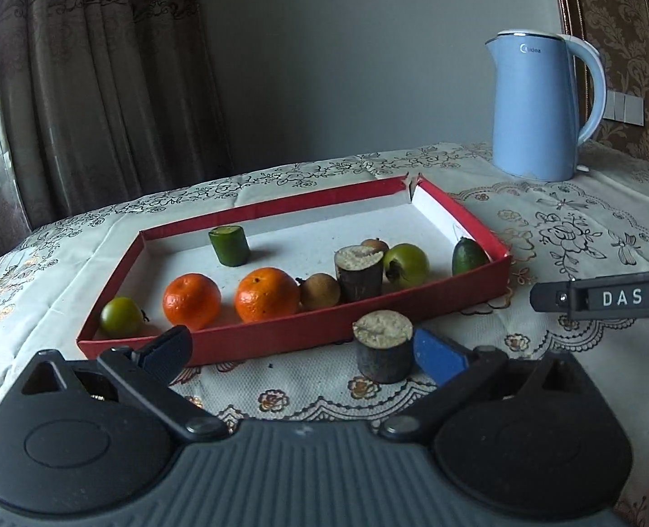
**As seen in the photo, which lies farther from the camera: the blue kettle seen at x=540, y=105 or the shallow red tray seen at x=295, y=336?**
blue kettle

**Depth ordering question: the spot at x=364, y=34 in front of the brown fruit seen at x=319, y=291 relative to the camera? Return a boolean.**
false

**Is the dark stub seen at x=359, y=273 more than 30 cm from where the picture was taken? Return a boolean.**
false

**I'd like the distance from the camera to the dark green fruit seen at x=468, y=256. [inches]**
8.8

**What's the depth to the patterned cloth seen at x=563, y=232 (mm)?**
290

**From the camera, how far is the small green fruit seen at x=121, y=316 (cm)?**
21.6

